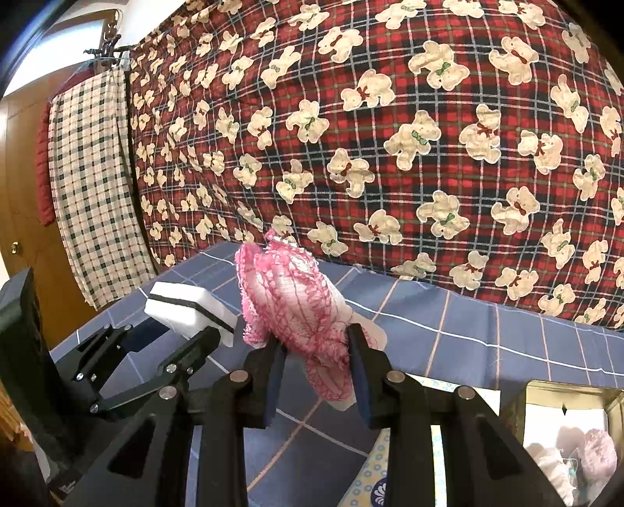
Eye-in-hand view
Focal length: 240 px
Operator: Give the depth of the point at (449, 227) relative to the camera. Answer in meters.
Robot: I'd say 0.295 m.
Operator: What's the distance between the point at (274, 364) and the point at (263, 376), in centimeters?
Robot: Somewhere around 1.0 cm.
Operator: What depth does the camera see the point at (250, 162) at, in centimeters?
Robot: Its depth is about 40.9 cm.
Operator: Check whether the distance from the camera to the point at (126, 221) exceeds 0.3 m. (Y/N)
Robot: Y
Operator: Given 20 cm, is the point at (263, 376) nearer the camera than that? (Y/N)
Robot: Y
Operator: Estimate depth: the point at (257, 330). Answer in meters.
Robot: That's 0.114 m.
